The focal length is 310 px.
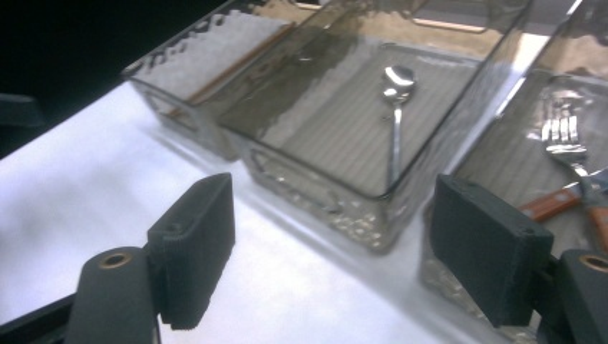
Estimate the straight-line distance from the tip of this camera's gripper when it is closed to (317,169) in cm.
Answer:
8.4

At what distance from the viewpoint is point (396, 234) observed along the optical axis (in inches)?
8.97

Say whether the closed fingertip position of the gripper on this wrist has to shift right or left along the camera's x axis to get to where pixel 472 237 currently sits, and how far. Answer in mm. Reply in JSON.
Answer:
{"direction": "right", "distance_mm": 34}

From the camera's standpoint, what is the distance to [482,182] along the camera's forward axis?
251 millimetres

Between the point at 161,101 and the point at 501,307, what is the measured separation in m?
0.351

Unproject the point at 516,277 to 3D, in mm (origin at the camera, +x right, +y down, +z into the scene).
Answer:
(46, 23, 67)

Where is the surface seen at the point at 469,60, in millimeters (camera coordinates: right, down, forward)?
(185, -124, 345)

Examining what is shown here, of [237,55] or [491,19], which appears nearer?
[491,19]

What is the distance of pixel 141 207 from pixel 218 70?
0.748 feet

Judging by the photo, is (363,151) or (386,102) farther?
(386,102)

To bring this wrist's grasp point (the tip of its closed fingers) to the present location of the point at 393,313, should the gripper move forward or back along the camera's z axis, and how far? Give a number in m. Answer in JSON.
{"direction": "forward", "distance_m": 0.092}

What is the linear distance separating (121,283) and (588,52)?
40.3 cm

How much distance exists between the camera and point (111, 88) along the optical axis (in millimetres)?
564

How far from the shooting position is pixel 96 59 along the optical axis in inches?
21.54

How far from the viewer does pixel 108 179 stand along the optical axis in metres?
0.355

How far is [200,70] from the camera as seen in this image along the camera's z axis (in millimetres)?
424

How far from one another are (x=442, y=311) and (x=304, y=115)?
0.222m

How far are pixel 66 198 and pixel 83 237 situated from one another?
0.074 meters

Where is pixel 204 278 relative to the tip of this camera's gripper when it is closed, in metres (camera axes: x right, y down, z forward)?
(-0.032, 0.018, -0.040)

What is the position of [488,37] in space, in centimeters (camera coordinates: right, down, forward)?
(19.4, -14.1, 32.5)

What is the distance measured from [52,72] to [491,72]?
0.648 meters

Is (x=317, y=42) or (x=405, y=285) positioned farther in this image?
(x=317, y=42)

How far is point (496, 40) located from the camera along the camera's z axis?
0.321 meters

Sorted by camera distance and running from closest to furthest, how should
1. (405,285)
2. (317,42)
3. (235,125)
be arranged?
(405,285) → (235,125) → (317,42)

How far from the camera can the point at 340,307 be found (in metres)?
0.214

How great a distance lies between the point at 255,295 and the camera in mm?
233

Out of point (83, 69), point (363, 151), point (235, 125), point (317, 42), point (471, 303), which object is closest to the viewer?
point (471, 303)
